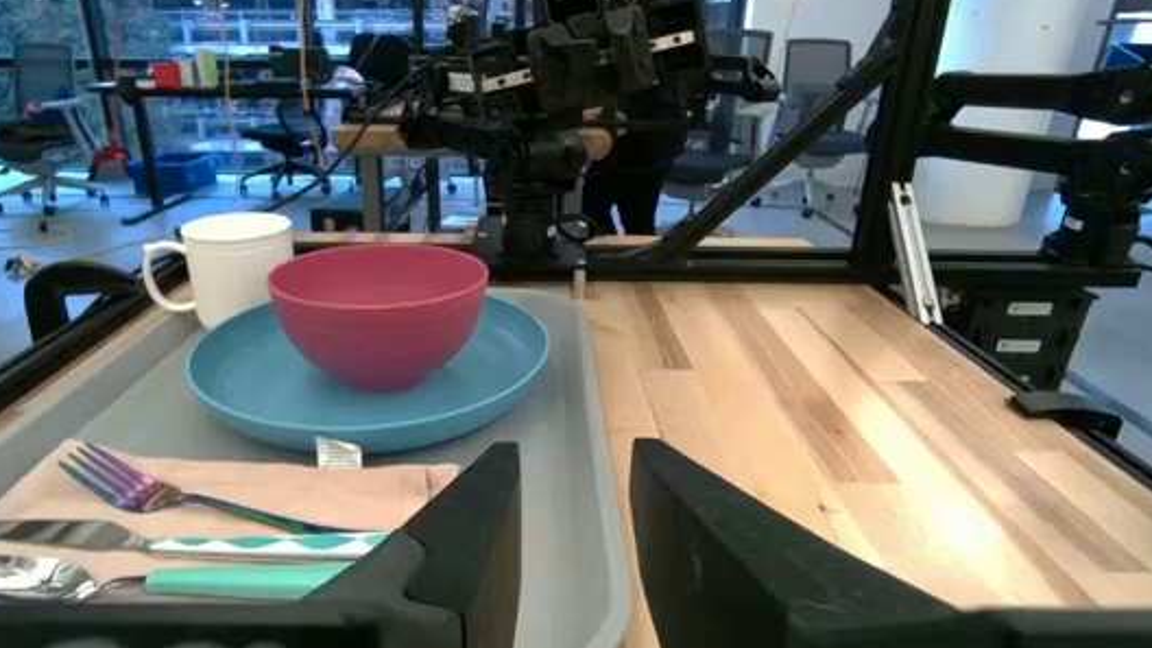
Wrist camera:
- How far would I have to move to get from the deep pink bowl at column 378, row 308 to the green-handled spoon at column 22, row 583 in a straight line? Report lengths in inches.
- 8.5 inches
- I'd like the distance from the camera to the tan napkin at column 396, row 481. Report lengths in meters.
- 0.387 meters
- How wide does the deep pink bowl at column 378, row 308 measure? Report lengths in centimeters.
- 12.8 centimeters
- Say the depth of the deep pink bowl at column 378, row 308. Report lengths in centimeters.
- 41.8 centimeters
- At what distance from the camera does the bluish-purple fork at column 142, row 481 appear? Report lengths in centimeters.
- 38.0 centimeters
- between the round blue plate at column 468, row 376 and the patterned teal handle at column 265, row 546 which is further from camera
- the round blue plate
